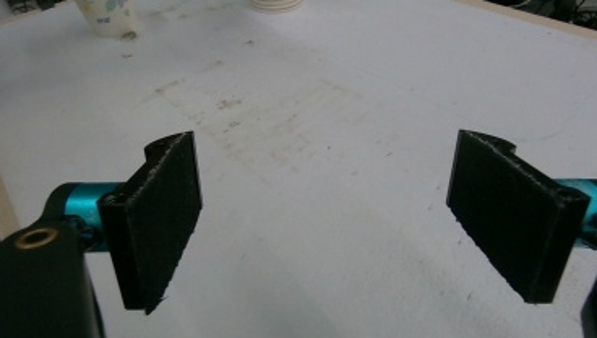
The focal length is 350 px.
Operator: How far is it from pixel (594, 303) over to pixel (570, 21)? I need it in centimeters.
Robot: 201.8 cm
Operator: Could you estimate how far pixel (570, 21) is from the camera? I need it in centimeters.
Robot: 157.4 cm
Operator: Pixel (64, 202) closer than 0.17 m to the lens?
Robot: yes
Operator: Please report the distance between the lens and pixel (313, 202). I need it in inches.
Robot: 9.2 in
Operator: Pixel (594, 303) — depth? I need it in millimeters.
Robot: 67 mm
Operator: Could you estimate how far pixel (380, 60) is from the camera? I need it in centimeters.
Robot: 35.1 cm
